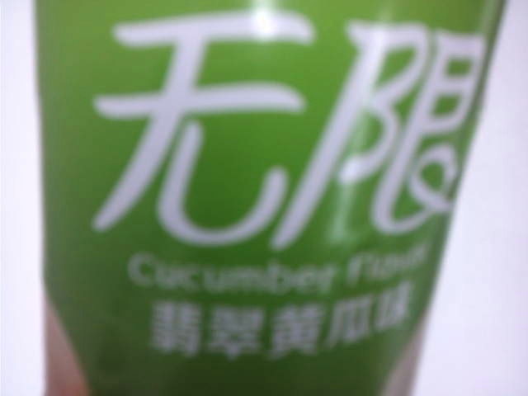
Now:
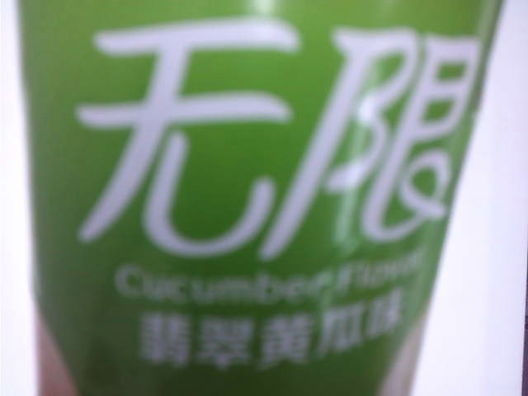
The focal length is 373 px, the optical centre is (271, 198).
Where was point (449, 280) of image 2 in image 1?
[507, 379]
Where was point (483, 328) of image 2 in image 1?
out of view
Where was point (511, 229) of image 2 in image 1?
out of view
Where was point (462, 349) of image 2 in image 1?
out of view
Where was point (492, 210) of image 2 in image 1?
out of view
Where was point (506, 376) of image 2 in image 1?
out of view
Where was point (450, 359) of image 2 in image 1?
out of view
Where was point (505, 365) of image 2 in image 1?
out of view
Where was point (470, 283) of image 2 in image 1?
out of view
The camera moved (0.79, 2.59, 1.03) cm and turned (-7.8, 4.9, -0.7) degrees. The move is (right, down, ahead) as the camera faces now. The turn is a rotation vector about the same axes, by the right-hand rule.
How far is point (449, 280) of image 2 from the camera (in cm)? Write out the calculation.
Match in image 1: (507, 379)
Lens distortion: small
With the camera's turn undone = (507, 379) rotated by (7.8, -4.9, 0.7) degrees = (452, 315)
Shift in y = 315 - 280 = 35 px
Pixels from centre = 315 - 198 = 117 px
Depth = (focal length × move down - pixels from centre × move ahead) / shift = (373 × 2.59 - 117 × 1.03) / 35 = (966.07 - 120.51) / 35 = 845.56 / 35 = 24.2 cm
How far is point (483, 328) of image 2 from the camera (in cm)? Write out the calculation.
Match in image 1: out of view, so can't triangulate
Depth by eye ≈ 23.6 cm
